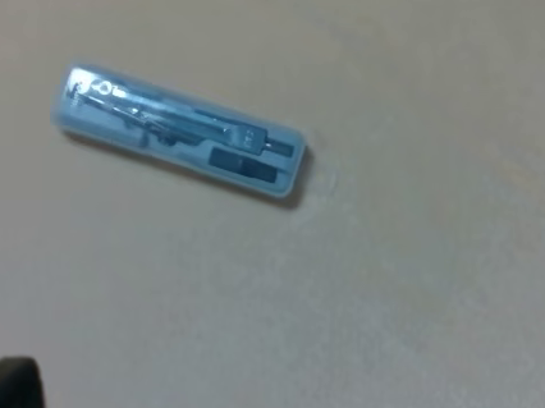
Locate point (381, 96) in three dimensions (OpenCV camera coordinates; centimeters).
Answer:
(5.8, -5.7, 41.1)

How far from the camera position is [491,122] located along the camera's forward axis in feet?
1.347

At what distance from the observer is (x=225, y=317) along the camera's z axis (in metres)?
0.396

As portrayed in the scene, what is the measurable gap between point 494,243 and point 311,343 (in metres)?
0.109

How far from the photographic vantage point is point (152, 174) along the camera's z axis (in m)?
0.403

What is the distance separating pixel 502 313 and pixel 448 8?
6.51 inches

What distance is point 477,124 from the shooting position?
1.346 ft

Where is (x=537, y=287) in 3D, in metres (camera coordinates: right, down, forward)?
(0.138, 0.043, 0.401)

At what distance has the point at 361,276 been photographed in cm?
40.0

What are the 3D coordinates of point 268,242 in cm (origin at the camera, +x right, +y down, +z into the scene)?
(-0.2, 2.0, 40.1)

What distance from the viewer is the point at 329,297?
39.8 cm

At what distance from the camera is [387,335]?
0.397 meters

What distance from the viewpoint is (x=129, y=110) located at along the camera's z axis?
1.292ft

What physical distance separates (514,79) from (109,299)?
24.1 cm

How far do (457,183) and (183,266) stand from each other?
0.149 m

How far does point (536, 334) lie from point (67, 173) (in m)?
0.254

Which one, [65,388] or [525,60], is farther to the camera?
[525,60]

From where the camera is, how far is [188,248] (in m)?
0.400

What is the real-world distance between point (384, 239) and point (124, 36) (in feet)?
0.561

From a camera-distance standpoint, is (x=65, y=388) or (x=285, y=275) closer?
(x=65, y=388)
